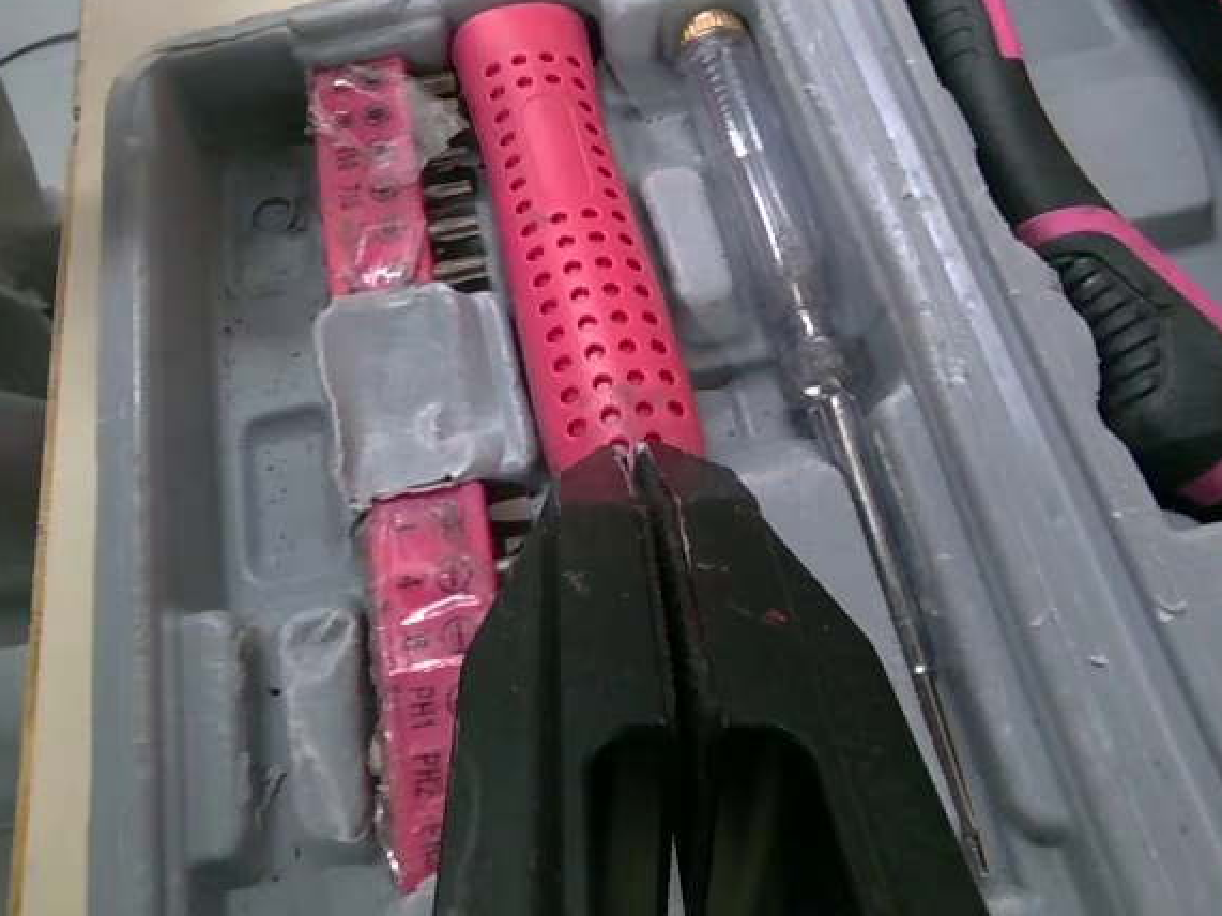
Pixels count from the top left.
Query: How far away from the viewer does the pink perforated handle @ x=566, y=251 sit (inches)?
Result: 5in
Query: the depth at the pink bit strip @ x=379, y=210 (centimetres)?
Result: 13cm
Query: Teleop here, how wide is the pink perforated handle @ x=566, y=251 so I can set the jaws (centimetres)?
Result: 2cm
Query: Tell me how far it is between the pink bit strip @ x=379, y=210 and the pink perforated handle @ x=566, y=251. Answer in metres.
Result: 0.03m
